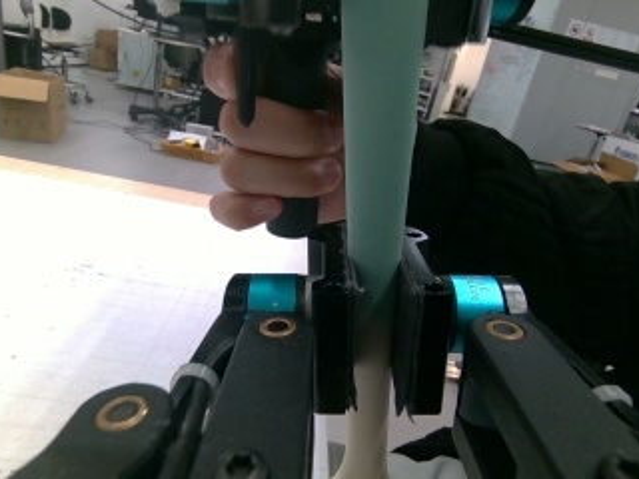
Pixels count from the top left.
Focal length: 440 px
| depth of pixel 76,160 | 2416 millimeters |
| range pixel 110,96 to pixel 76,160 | 1673 millimeters |
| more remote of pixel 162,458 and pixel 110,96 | pixel 110,96 |
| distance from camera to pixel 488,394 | 64 millimeters |
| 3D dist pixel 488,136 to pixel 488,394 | 224 millimeters |
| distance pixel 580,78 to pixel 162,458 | 4807 millimeters |
